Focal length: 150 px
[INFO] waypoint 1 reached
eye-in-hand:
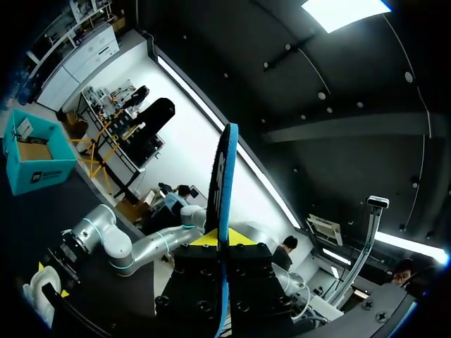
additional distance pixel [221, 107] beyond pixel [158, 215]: 1.27m
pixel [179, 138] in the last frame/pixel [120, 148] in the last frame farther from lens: pixel [179, 138] in the last frame
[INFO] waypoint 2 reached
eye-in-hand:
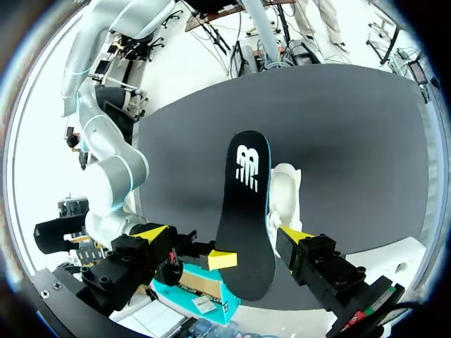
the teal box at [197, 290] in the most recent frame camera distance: 0.58m
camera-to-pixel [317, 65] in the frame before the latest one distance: 1.28m
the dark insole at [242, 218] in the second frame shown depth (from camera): 0.18m
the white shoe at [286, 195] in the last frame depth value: 0.37m
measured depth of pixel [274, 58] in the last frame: 0.76m
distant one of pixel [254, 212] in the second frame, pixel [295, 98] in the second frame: pixel [295, 98] in the second frame
